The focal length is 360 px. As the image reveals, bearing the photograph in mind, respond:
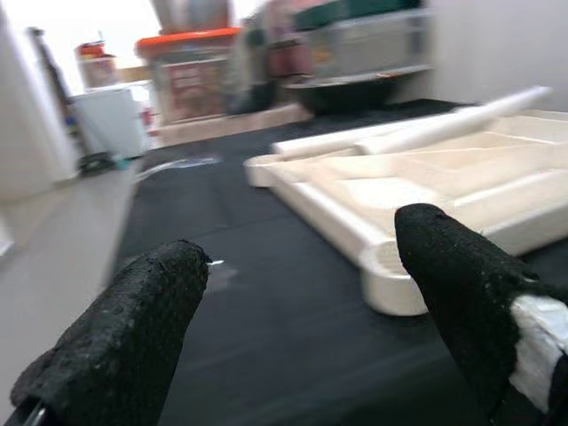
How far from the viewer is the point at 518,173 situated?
1.478ft

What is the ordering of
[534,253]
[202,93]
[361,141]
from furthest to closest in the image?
[202,93]
[361,141]
[534,253]

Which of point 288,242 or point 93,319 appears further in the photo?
point 288,242

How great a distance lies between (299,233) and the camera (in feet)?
1.380

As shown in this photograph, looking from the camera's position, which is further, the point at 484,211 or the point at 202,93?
the point at 202,93

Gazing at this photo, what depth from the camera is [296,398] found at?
8.92 inches

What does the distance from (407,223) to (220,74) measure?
4.202ft

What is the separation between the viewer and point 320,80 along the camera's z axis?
1.090 m

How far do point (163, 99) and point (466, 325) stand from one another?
52.33 inches

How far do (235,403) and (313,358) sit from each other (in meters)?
0.060

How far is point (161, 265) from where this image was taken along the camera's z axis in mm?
80

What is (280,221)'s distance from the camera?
1.500 ft

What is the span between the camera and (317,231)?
1.375 ft

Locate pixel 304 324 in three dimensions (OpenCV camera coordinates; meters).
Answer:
(0.011, 0.085, 0.284)

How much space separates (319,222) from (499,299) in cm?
35.0

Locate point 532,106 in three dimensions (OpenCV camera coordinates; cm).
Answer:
(42.8, -19.3, 64.0)

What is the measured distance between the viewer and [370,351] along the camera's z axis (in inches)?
9.96

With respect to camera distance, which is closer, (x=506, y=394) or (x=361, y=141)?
(x=506, y=394)

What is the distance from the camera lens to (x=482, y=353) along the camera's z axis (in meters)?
0.070

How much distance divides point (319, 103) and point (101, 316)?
1047mm

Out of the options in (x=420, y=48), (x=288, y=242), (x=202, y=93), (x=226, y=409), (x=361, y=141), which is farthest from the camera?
(x=202, y=93)

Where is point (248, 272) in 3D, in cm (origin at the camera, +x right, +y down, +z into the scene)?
(-4.1, 5.7, 36.1)

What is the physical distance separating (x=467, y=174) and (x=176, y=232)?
0.369 meters
